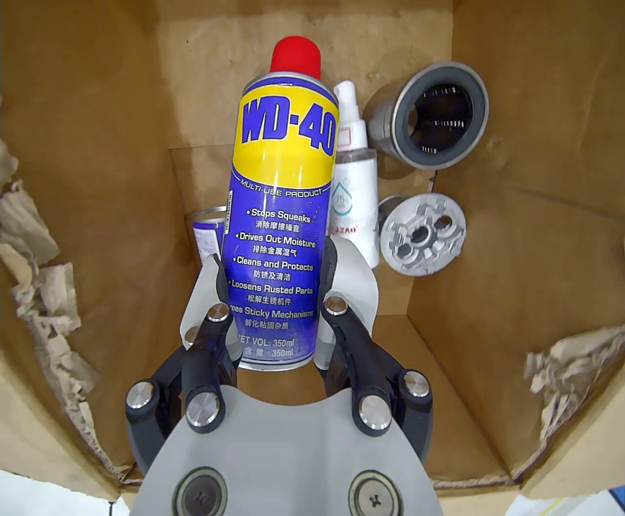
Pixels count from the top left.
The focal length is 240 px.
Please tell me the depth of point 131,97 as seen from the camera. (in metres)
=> Around 0.149 m.
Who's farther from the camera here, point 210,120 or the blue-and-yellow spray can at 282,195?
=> I'd go with point 210,120.
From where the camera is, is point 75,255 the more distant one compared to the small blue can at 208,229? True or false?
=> False.
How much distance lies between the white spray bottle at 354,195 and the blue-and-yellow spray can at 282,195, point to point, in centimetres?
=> Roughly 6.5 cm in a straight line.
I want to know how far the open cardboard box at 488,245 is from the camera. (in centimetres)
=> Around 13.6 cm.
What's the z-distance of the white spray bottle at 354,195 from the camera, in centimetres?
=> 16.5 cm, roughly.
